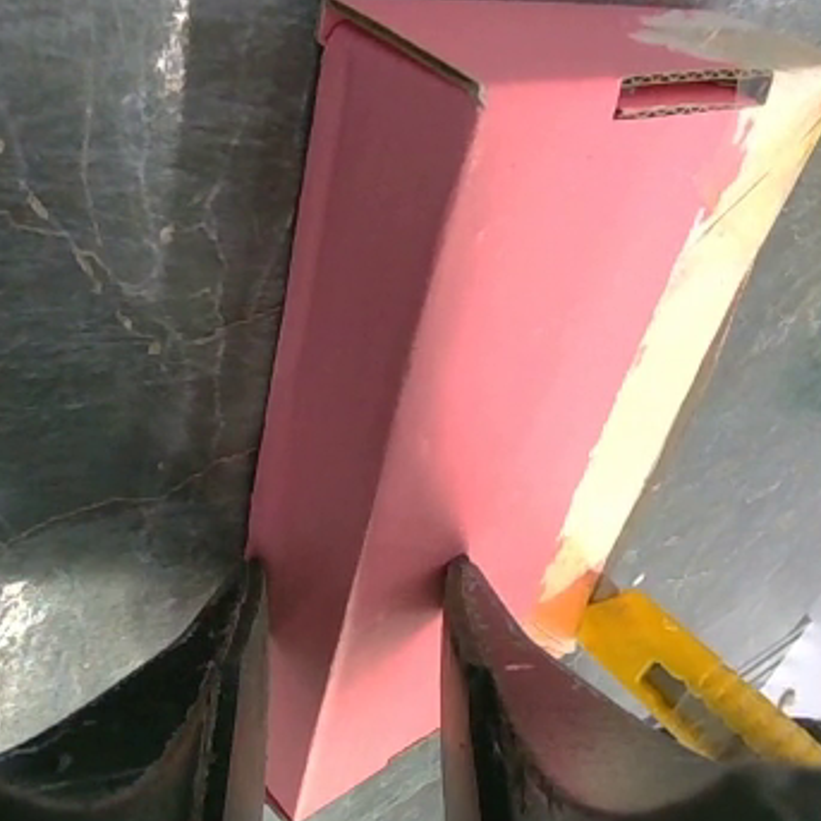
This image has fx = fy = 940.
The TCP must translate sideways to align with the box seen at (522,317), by 21 millimeters to the right.
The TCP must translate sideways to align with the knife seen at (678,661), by 64 millimeters to the right.
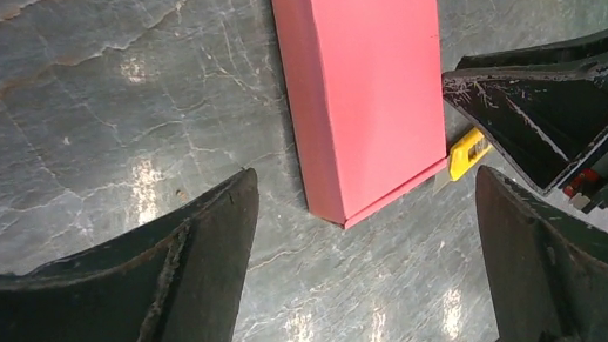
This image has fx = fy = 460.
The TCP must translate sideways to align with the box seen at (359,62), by 3 millimeters to the left.
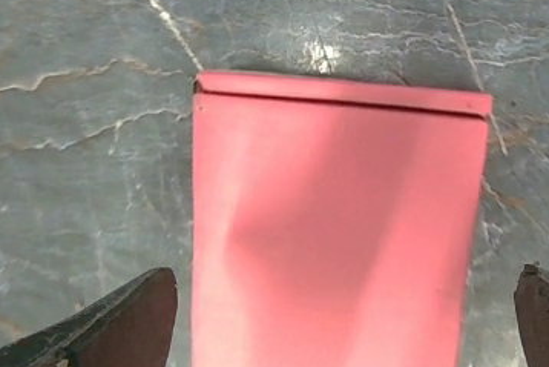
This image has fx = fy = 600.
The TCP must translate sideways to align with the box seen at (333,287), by 3 millimeters to the left.
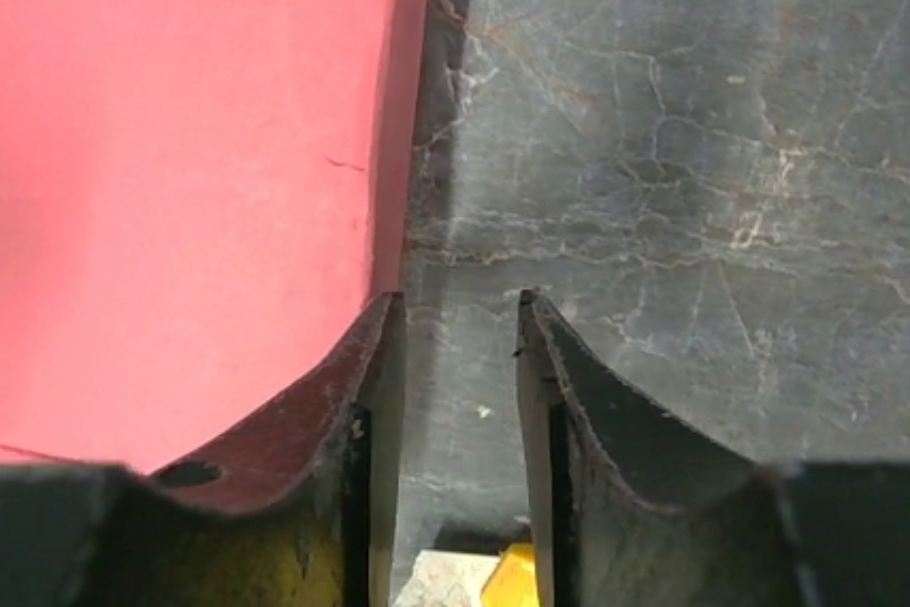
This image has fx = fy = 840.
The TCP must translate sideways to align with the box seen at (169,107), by 49 millimeters to the left.
